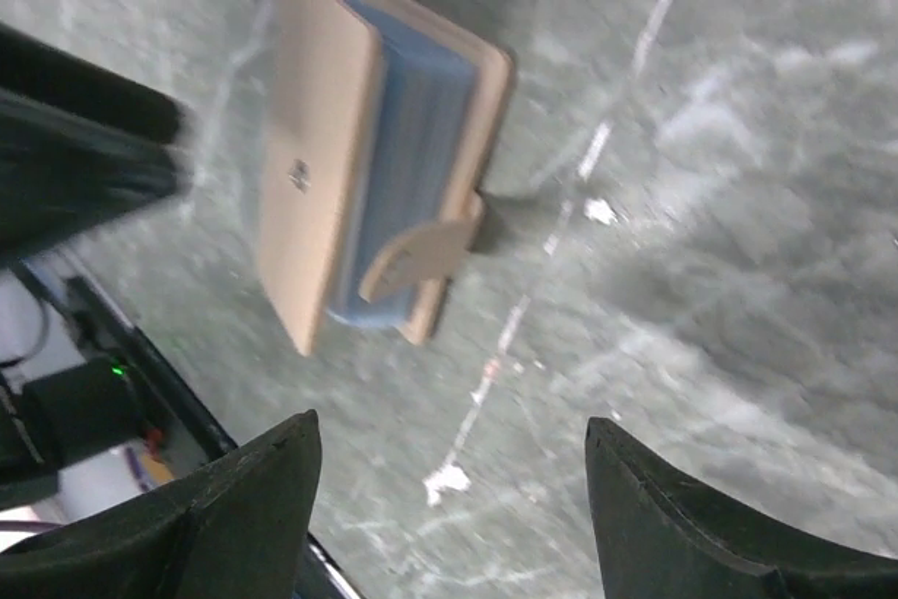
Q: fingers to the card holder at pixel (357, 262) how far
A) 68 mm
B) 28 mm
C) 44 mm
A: A)
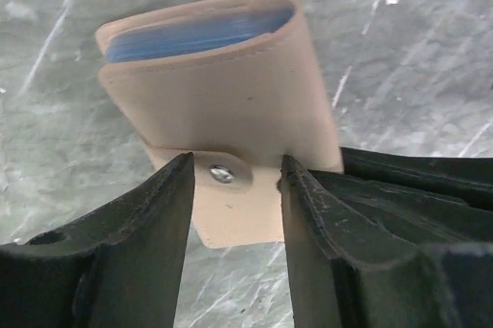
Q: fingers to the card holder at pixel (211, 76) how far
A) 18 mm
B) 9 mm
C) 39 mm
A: C)
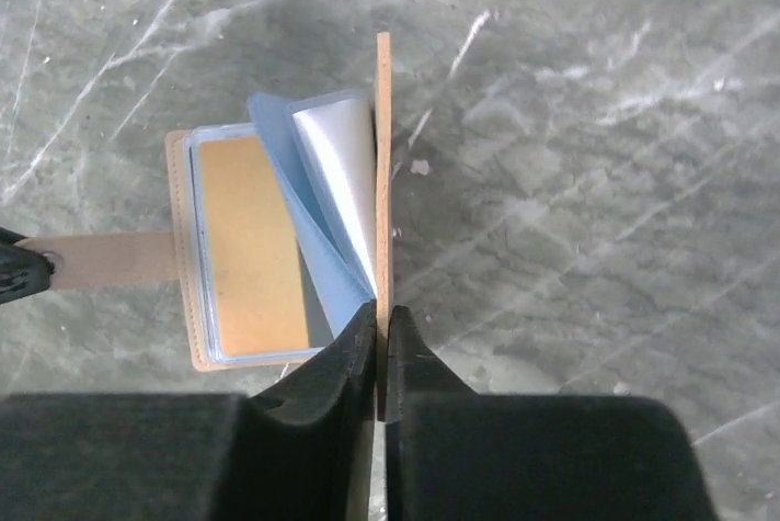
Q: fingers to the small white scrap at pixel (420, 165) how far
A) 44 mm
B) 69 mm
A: B)
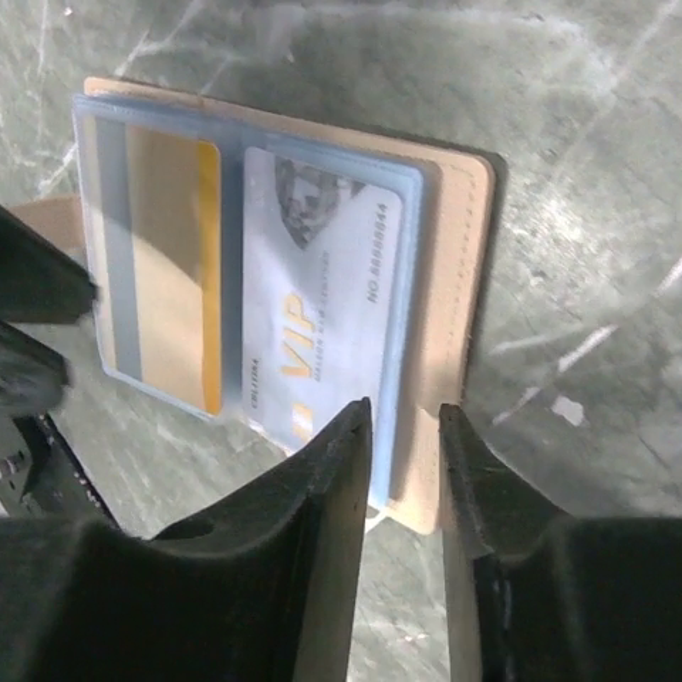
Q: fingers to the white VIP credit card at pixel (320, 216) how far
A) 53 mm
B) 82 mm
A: A)
